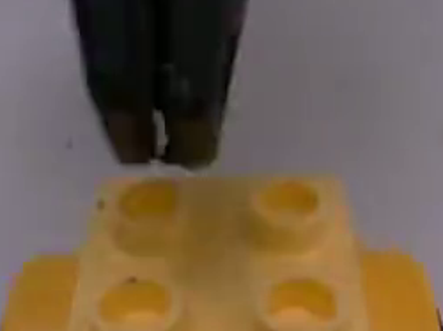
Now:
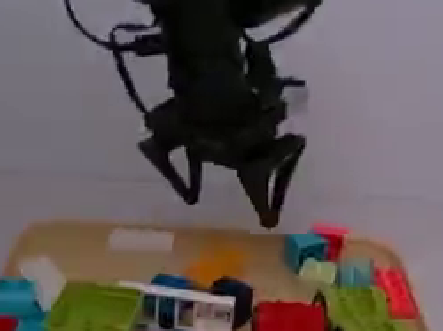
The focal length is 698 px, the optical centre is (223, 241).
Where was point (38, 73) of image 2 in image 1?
out of view
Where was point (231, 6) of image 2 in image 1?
moved
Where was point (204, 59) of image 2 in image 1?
moved
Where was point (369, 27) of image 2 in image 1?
out of view
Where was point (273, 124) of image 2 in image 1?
out of view
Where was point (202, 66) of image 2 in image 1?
moved
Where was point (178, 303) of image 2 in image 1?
out of view
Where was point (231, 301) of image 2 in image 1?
out of view
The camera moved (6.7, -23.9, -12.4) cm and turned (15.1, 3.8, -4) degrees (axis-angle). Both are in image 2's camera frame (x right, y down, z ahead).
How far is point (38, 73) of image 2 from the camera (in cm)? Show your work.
Match in image 1: out of view, so can't triangulate
Depth ~ 77.6 cm
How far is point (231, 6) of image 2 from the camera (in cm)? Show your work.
Match in image 1: it moved, so can't triangulate
Depth ~ 49.7 cm
